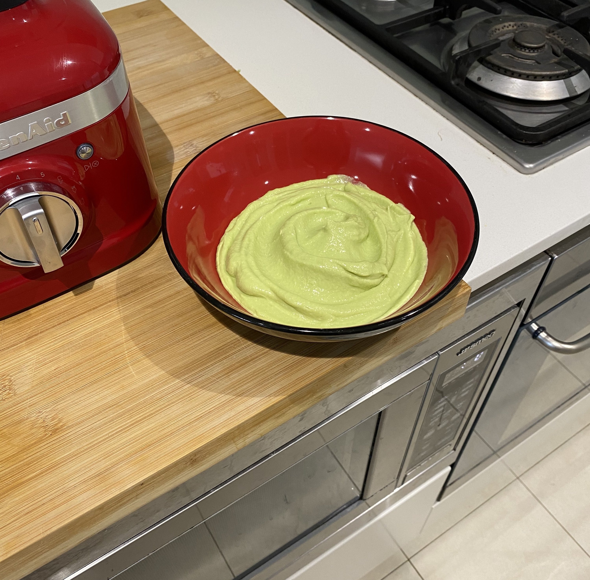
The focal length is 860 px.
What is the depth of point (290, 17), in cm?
96.8
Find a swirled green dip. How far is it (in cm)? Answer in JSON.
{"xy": [323, 255], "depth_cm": 64.0}
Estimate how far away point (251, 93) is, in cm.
83.1
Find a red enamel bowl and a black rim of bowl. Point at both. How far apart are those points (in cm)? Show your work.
Red enamel bowl: pixel (306, 161), depth ≈ 71.3 cm
Black rim of bowl: pixel (305, 330), depth ≈ 57.6 cm
Gap across the image ≈ 13.3 cm
Depth gap = 71.3 − 57.6 = 13.7 cm
Straight-line distance = √(gap across the image² + depth gap²) = √(13.3² + 13.7²) = 19.1 cm
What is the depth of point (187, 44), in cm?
90.1
